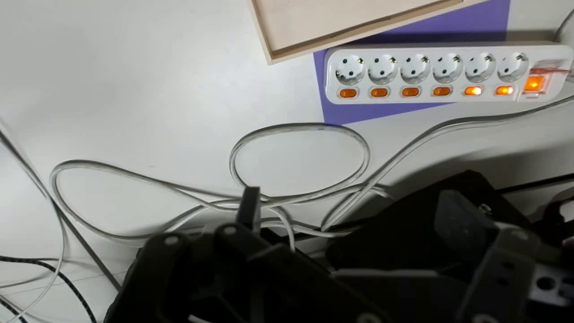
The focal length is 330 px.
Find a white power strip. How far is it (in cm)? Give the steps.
Pixel: (473, 72)
Edges: (449, 43), (449, 102)
Size in the image = 102 - 43 = 59 px
True size ~ 7.7 cm
Depth = focal length * true size / size in the image = 330 * 7.7 / 59 = 43.1 cm
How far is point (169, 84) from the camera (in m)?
0.467
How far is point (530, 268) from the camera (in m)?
0.090
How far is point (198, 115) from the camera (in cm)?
49.2
